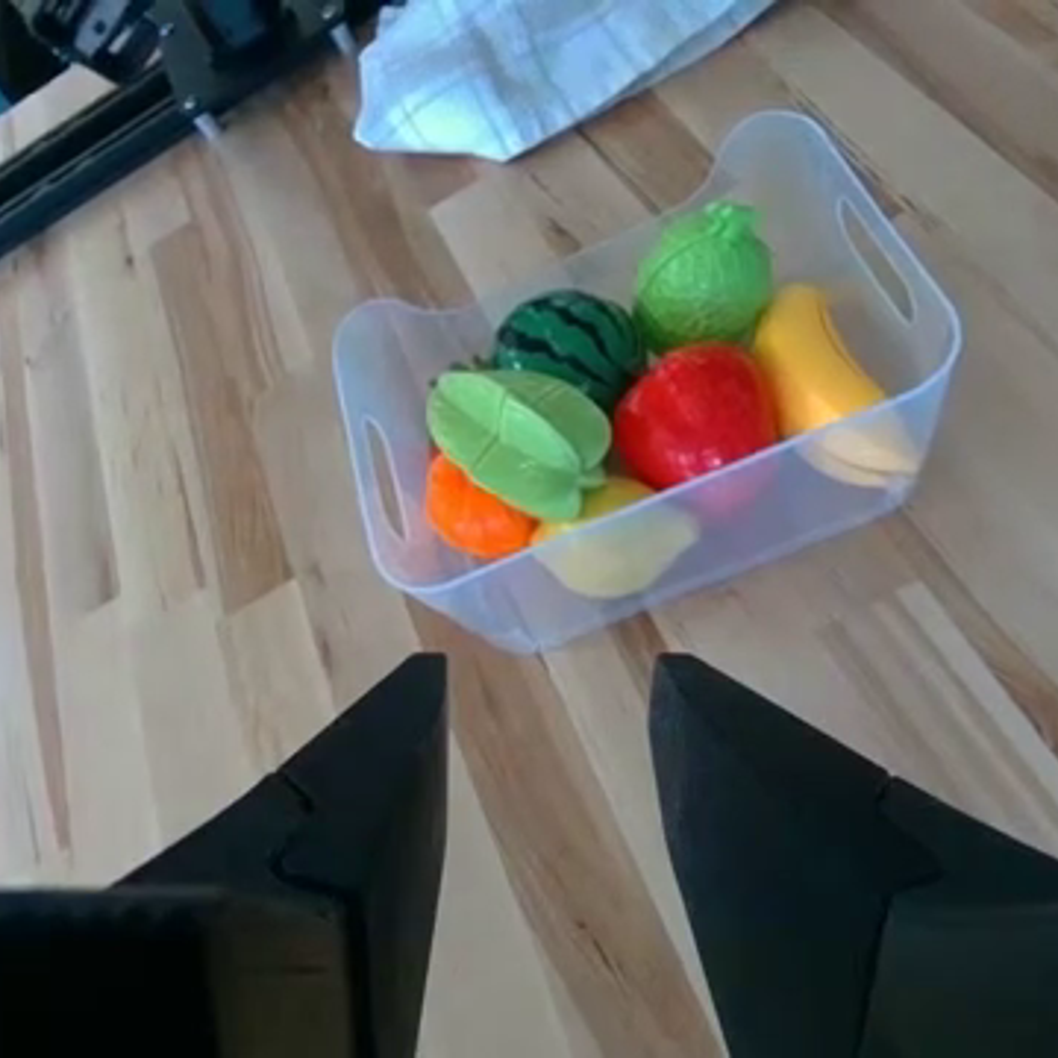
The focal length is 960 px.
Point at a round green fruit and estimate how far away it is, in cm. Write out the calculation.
Pixel: (703, 277)
Opposite edges: (635, 282), (772, 264)
Size in pixels = √((772 - 635)² + (282 - 264)²) = 138 px
Real size ≈ 5.0 cm
Distance from the camera = focal length · real size / size in pixels = 960 · 5.0 / 138 = 34.8 cm
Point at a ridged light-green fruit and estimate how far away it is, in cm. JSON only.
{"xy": [521, 436], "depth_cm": 31.9}
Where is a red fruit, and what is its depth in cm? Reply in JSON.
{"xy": [703, 412], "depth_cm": 32.2}
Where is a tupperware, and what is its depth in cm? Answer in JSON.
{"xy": [727, 553], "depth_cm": 33.2}
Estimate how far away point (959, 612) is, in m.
0.315
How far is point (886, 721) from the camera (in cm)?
30.9
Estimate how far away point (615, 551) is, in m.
0.307
